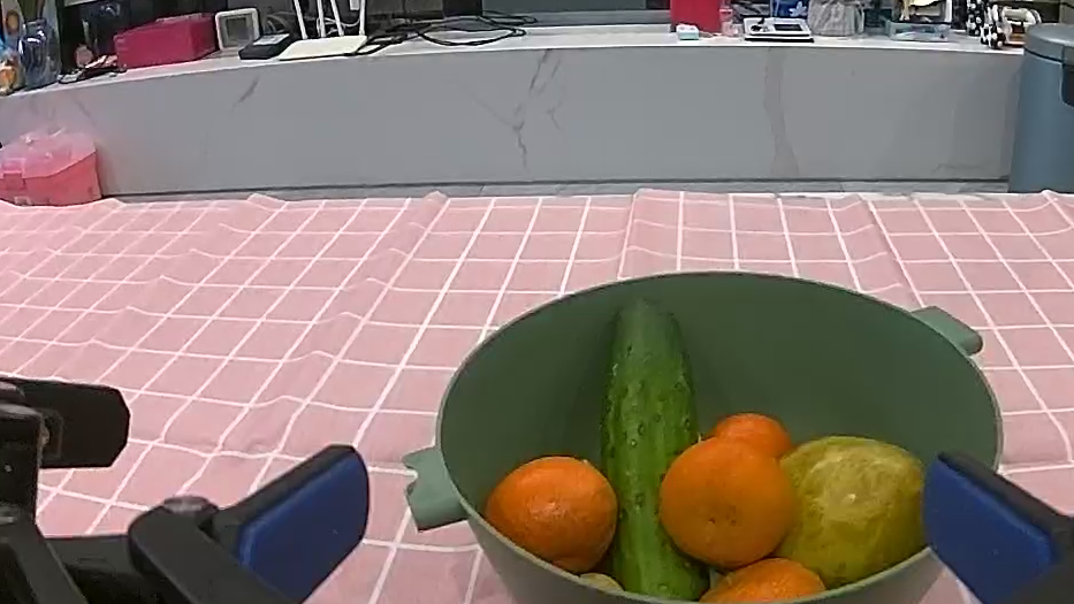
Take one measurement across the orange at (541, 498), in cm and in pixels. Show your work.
Actual span ≈ 4.1 cm
Edges: (503, 479), (613, 534)
Apparent span = √((613 − 503)² + (534 − 479)²) = 123 px
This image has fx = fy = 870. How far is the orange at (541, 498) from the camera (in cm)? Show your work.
Distance from the camera = focal length × actual span / apparent span = 870 × 4.1 / 123 = 29.0 cm
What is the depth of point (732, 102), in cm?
179.9
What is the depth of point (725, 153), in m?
1.846
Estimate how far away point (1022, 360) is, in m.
0.451
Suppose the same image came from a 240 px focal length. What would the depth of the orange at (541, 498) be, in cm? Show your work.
Distance from the camera = focal length × actual span / apparent span = 240 × 4.1 / 123 = 8.0 cm
